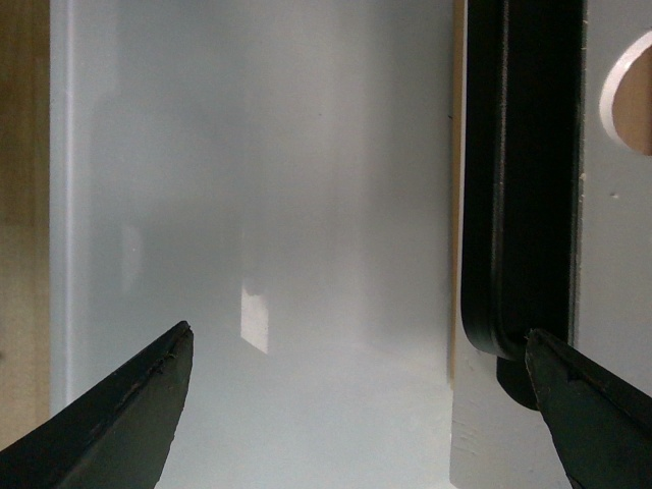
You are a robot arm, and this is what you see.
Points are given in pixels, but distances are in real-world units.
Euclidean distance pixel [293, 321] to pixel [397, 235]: 109 mm
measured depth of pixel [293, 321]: 278 mm
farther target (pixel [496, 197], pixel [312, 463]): pixel [312, 463]
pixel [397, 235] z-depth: 322 mm
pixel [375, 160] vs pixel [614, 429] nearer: pixel [614, 429]
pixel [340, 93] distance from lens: 291 mm
